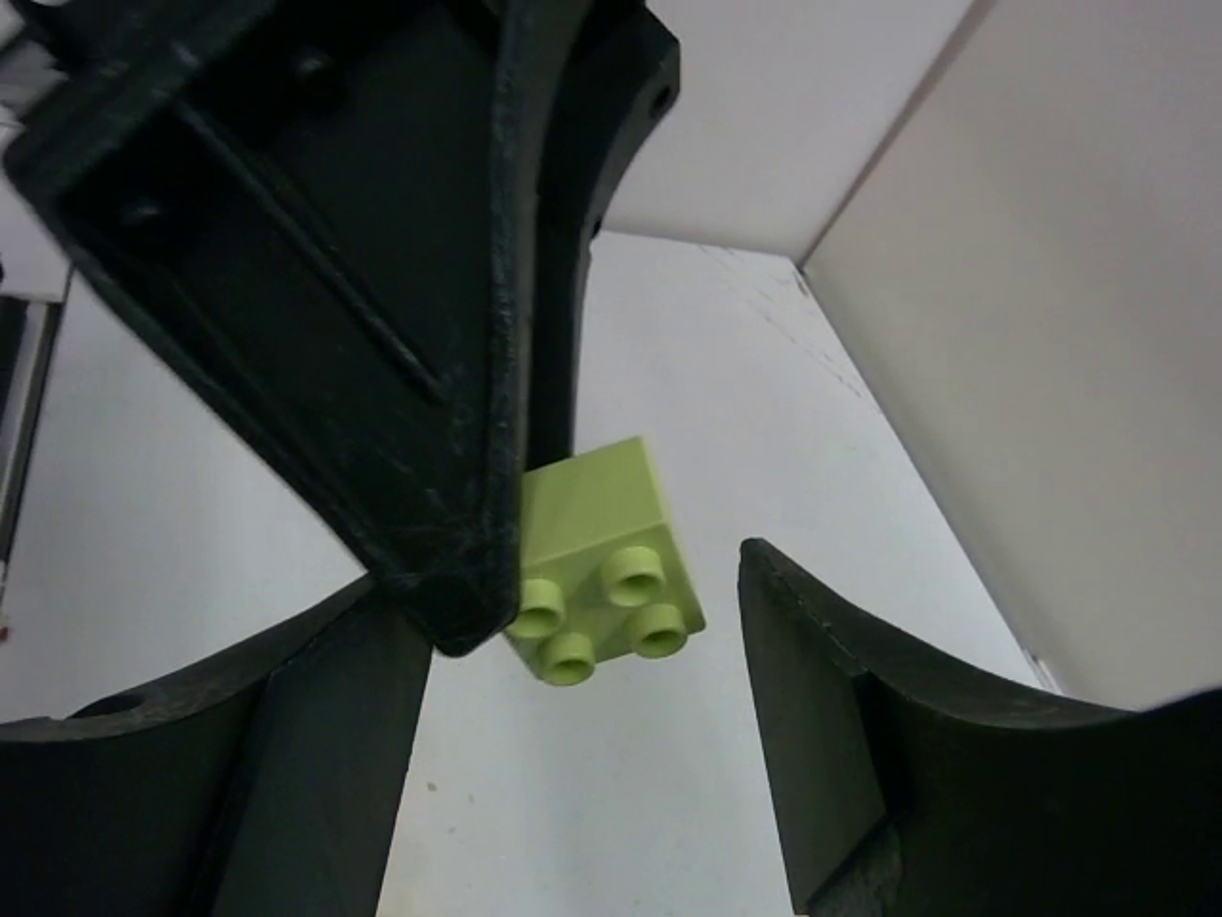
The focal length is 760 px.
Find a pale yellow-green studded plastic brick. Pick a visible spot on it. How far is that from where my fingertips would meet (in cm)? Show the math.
Where the fingertips would meet: at (588, 561), depth ≈ 14.9 cm
Pale yellow-green studded plastic brick: at (608, 593), depth ≈ 11.8 cm
Forward = object depth − fingertip depth = 11.8 − 14.9 = -3.1 cm
Right of the fingertips ≈ 0.4 cm
Down from the fingertips ≈ 0.1 cm
Distance = √(forward² + right² + down²) = √((-3.1)² + 0.4² + 0.1²) = 3.1 cm
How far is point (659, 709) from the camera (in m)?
0.478
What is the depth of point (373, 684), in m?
0.110
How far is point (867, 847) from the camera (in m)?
0.075
